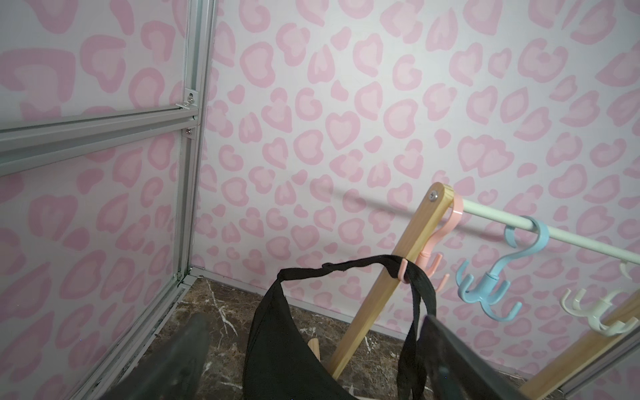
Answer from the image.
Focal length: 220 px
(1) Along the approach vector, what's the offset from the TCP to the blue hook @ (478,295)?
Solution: About 15.0 centimetres.
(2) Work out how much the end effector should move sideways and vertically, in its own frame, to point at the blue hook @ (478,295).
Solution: Go 22.2 centimetres right and 15.4 centimetres down.
